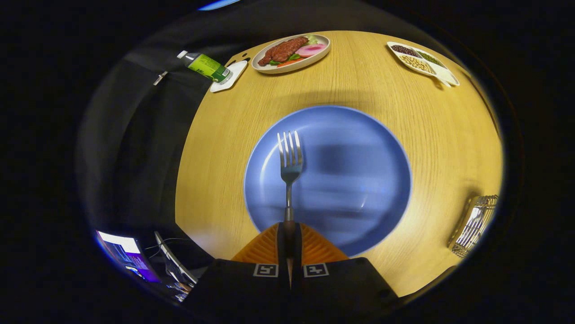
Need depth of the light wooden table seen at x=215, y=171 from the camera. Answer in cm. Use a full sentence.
Looking through the camera, the light wooden table seen at x=215, y=171 is about 28 cm away.

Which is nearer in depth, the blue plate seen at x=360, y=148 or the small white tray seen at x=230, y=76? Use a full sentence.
In this photo, of the blue plate seen at x=360, y=148 and the small white tray seen at x=230, y=76, the one closer to the camera is the blue plate.

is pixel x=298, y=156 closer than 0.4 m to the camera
yes

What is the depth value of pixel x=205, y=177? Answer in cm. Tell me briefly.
The depth of pixel x=205, y=177 is 29 cm.

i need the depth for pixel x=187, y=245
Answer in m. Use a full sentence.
In this image, the depth of pixel x=187, y=245 is roughly 0.66 m.

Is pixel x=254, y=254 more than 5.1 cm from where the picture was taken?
yes

